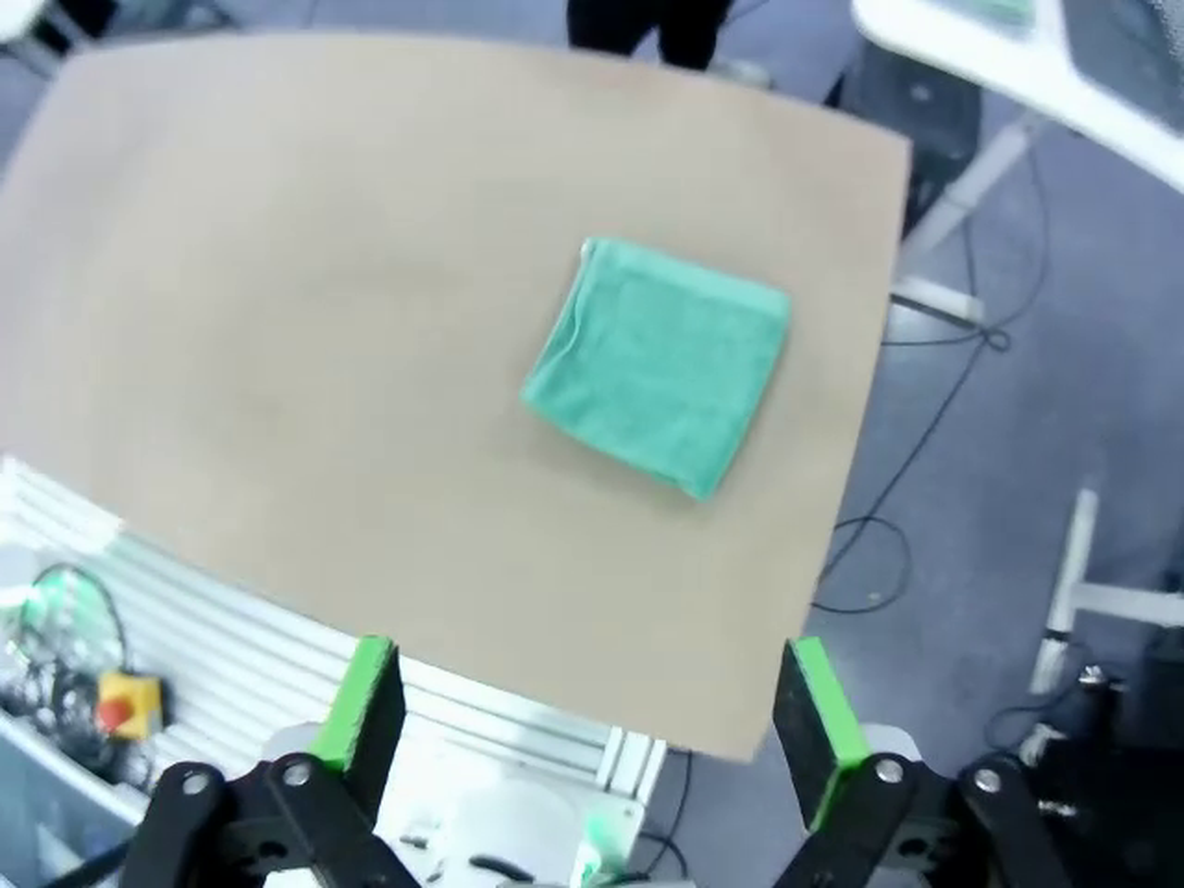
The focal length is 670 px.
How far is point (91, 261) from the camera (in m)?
0.618
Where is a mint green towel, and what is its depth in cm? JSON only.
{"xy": [652, 370], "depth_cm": 52.4}
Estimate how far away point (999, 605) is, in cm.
134.3
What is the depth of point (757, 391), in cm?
51.2
